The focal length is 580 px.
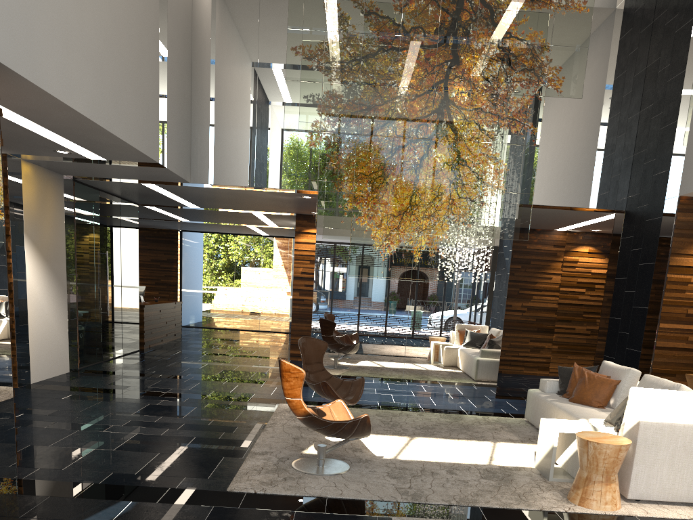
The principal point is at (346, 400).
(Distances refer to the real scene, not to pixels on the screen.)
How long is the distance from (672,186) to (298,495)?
6059mm

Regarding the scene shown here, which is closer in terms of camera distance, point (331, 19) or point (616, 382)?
point (616, 382)

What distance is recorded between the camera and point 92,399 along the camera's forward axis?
275 inches

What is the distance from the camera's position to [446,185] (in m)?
7.31

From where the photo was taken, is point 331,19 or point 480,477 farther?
point 331,19

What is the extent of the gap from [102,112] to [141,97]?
1.08 m

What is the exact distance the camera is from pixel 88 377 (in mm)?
8422

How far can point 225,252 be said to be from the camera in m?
17.3

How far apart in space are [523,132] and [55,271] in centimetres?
649

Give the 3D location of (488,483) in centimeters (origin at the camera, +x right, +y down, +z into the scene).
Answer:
(116, 68, 479)

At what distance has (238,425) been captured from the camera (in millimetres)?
6201

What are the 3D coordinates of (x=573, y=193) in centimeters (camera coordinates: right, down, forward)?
(319, -289, 819)

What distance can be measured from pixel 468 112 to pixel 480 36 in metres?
0.84

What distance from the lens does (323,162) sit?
23.8 ft

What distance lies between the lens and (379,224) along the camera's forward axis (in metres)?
7.40

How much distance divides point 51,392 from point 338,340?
3879 millimetres

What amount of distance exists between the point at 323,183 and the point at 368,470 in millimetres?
4110

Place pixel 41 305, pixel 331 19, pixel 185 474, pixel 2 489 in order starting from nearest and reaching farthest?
pixel 2 489, pixel 185 474, pixel 331 19, pixel 41 305

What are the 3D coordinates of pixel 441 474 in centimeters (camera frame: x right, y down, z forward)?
(81, 63, 495)

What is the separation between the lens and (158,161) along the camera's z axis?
22.5 ft

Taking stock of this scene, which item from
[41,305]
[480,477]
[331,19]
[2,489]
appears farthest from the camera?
[41,305]

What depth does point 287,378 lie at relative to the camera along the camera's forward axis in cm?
459

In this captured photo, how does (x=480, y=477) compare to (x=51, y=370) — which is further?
(x=51, y=370)
